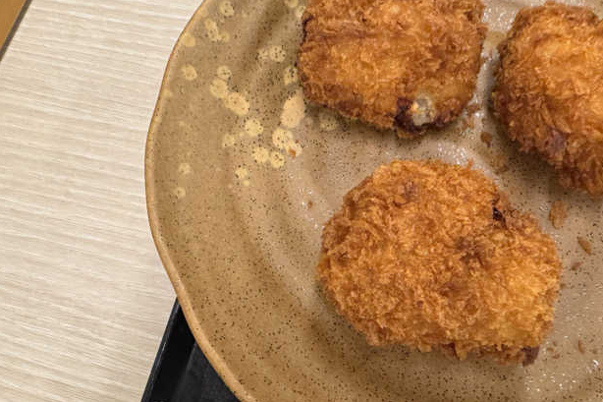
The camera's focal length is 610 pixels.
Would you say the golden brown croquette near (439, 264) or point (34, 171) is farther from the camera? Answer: It would be point (34, 171).
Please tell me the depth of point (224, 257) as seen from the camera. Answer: 20 centimetres.
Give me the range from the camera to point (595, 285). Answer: The camera is 20 centimetres from point (595, 285).
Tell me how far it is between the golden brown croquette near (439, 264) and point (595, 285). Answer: About 6 centimetres apart.
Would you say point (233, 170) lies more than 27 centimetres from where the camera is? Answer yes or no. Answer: no
